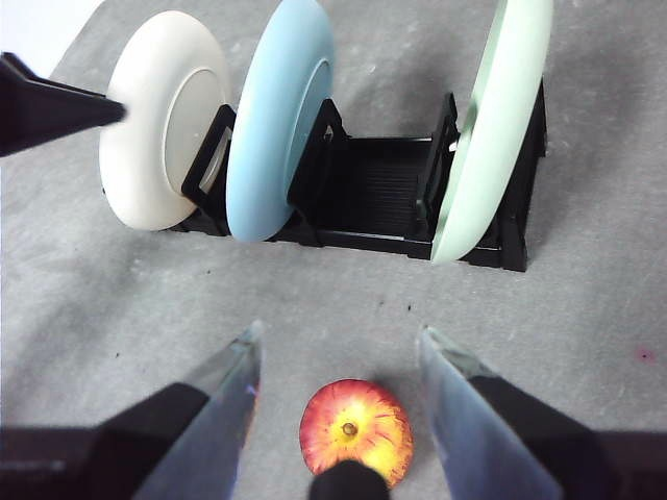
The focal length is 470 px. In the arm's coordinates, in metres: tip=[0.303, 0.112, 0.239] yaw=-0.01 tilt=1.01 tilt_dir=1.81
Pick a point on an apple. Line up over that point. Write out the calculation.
Apple: pixel (354, 428)
Spot straight below the gripper: (458, 468)
Offset right in the picture ≈ -0.054 m
Offset up in the picture ≈ 0.016 m
Picture right, in the arm's axes = (cos(yaw), sin(yaw)) = (cos(-0.01), sin(-0.01)) = (1.000, -0.010)
Picture up, in the arm's axes = (-sin(yaw), cos(yaw)) = (0.010, 1.000)
Move = offset right * picture right + offset up * picture up = -0.054 * (1.000, -0.010) + 0.016 * (0.010, 1.000) = (-0.054, 0.017) m
Target = tip + move = (0.303, 0.112) + (-0.054, 0.017) = (0.249, 0.129) m
Length of the move = sqrt((-0.054)^2 + 0.017^2) = 0.057 m
Lined up before the move (within 0.02 m)? 0.057 >= 0.02, so no
